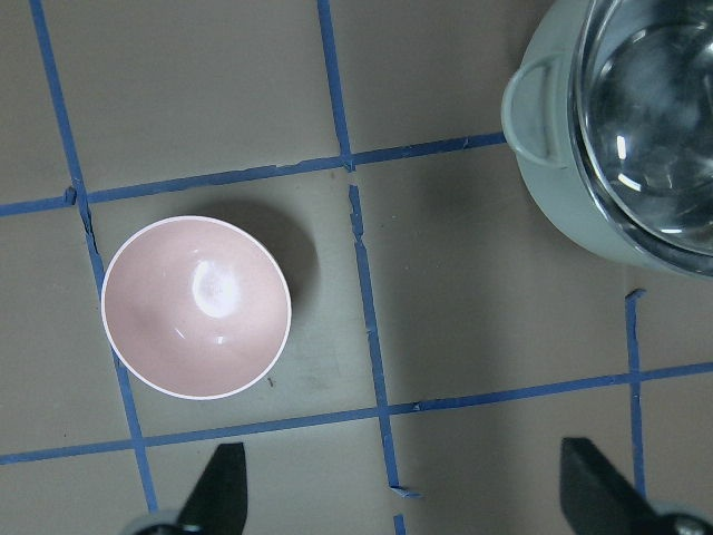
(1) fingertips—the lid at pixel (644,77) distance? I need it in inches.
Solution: Approx. 14.6 inches
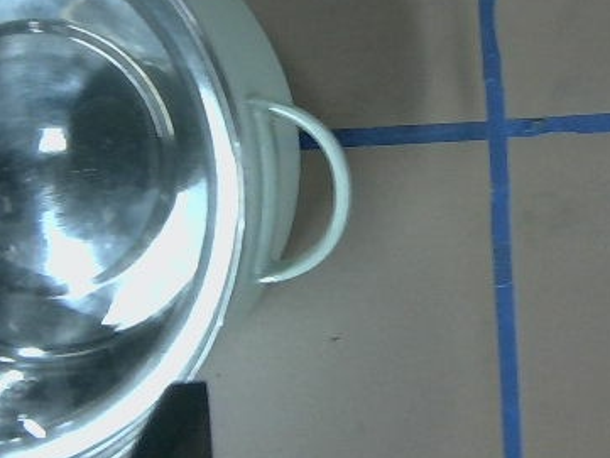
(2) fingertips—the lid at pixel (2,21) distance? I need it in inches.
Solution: Approx. 11.6 inches
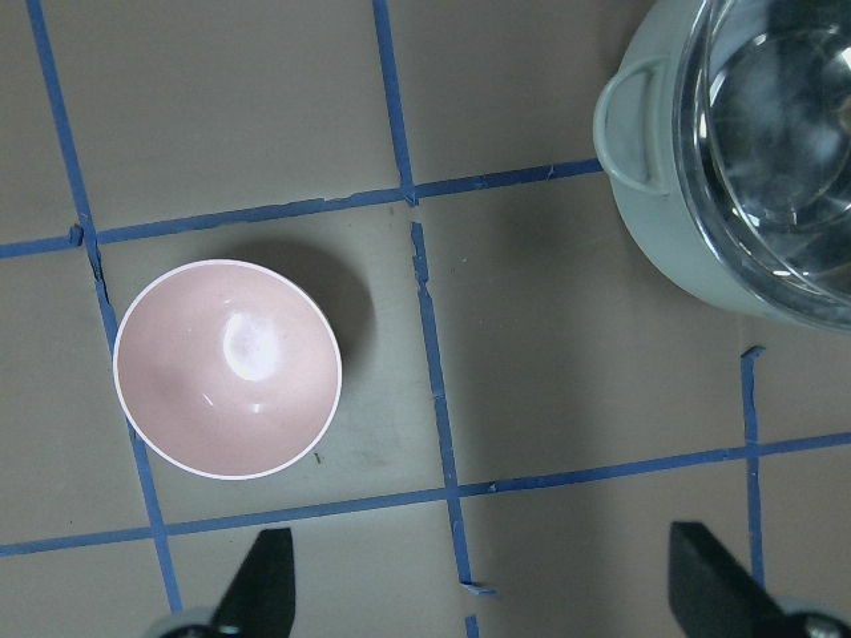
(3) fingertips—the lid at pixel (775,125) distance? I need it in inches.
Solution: Approx. 14.4 inches
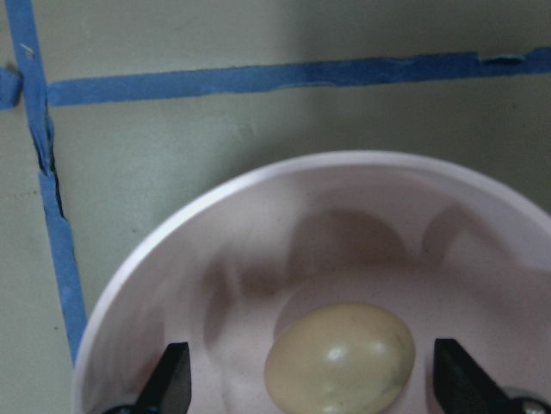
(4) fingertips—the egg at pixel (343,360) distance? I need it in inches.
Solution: Approx. 0.9 inches
